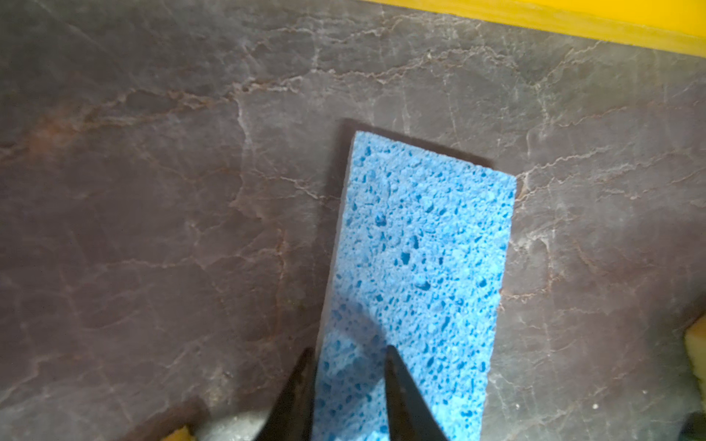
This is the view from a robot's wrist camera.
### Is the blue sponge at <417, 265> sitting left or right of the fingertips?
right

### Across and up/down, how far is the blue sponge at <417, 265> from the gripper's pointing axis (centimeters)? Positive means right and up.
(2.7, 2.7)

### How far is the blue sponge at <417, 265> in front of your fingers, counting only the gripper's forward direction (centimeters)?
1.9

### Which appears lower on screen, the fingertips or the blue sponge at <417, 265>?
the fingertips

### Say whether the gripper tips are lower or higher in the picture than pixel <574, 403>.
higher

